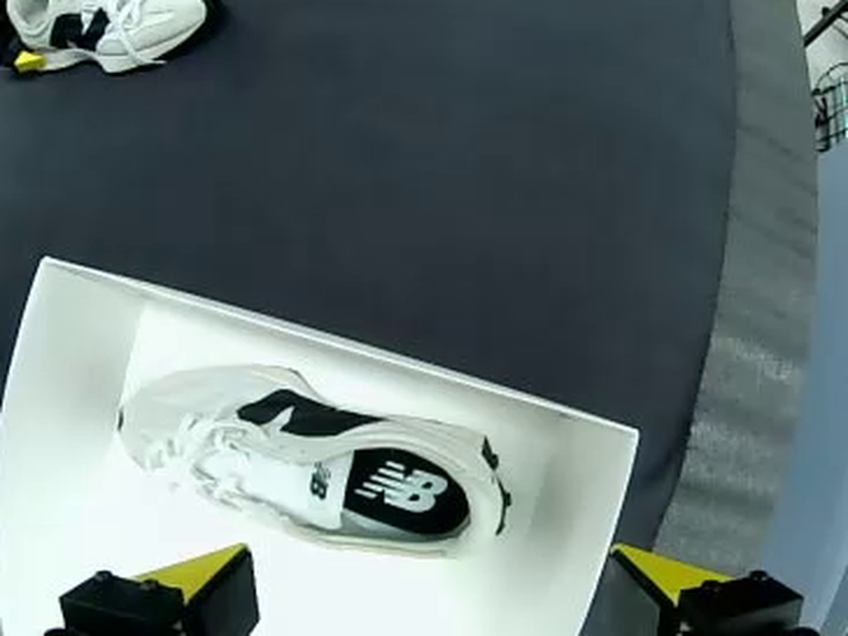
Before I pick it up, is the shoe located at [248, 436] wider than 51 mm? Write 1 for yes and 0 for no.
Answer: 1
